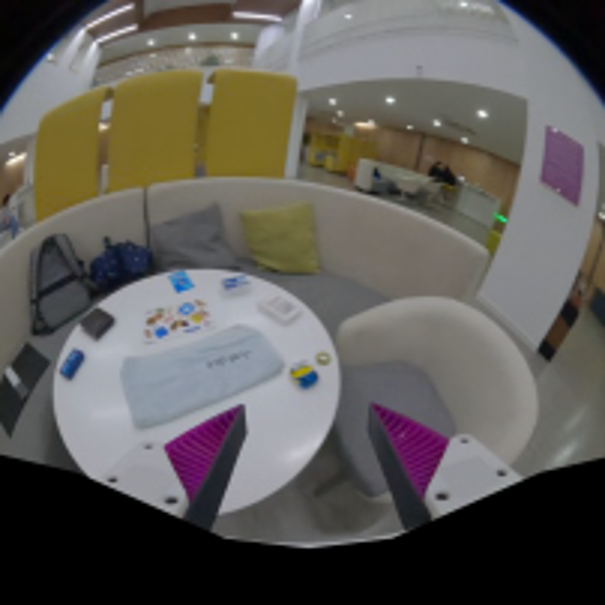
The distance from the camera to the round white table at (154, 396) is 48.5 cm.
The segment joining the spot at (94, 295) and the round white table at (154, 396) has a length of 98.2 cm.
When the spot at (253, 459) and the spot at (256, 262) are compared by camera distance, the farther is the spot at (256, 262).
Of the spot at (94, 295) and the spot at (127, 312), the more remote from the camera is the spot at (94, 295).
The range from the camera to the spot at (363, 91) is 399.7 cm.
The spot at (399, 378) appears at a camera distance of 88.6 cm.
